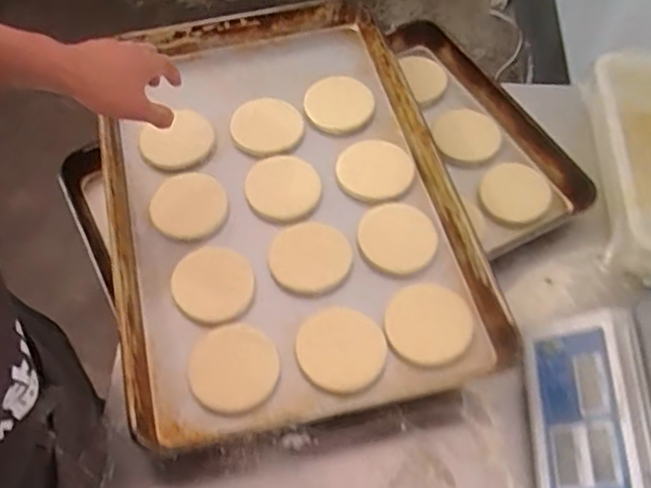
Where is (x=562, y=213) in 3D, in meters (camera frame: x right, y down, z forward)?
(0.299, -0.039, 0.809)

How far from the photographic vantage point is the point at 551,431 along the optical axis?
0.657 m

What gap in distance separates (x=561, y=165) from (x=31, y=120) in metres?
1.761

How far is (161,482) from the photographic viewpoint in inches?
26.56

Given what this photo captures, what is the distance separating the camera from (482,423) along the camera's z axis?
702mm

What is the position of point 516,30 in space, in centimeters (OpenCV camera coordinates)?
(63.4, -70.7, 212.9)

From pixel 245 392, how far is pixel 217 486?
11.3cm

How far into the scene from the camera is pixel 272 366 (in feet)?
2.182

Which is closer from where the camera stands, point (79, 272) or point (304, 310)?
point (304, 310)

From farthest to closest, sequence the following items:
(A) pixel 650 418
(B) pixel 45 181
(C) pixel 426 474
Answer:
(B) pixel 45 181 → (C) pixel 426 474 → (A) pixel 650 418

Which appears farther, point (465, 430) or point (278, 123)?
point (278, 123)

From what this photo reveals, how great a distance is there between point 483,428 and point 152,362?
14.68 inches

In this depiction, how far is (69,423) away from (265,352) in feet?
0.693

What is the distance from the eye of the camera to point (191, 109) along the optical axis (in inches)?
34.62

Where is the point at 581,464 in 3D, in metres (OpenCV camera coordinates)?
(0.251, 0.216, 0.621)

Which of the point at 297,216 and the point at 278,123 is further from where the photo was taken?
the point at 278,123

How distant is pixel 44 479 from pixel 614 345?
1.789 feet

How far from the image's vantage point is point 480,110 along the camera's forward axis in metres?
0.938

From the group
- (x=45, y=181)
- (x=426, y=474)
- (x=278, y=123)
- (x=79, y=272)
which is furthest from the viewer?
(x=45, y=181)

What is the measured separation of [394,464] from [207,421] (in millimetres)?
205

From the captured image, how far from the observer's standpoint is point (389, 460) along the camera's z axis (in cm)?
67.8

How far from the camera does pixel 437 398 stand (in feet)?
2.389

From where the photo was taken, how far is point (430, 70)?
0.991 m
